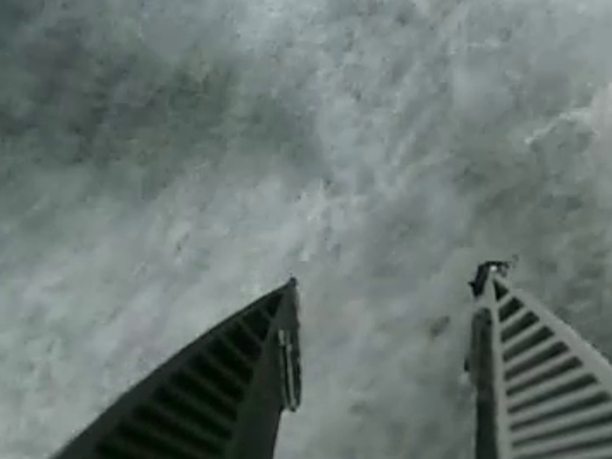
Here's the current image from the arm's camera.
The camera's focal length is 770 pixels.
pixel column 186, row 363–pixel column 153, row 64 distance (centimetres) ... 6.9
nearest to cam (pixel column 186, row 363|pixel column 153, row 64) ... pixel column 186, row 363
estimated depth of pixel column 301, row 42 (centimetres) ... 16.2
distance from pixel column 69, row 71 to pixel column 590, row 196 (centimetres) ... 11.7
